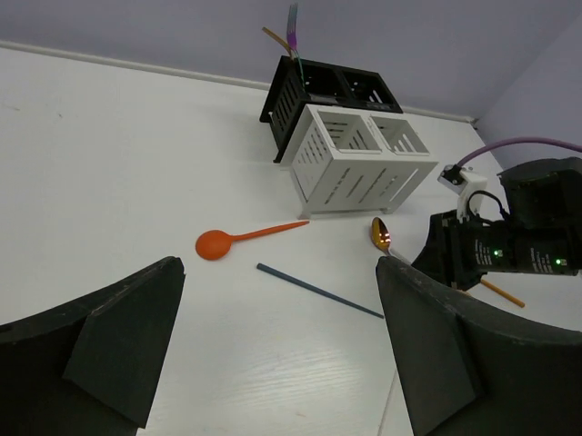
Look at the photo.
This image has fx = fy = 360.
depth of pixel [487, 165]: 835 millimetres
lens-to-pixel [212, 212] distance: 491 millimetres
pixel [342, 56] distance from viewpoint: 728 millimetres
camera depth of pixel [418, 421]: 106 millimetres
pixel [57, 120] depth: 491 millimetres
Euclidean pixel [342, 56]–pixel [418, 421]: 744 millimetres
pixel [264, 162] depth value: 583 millimetres
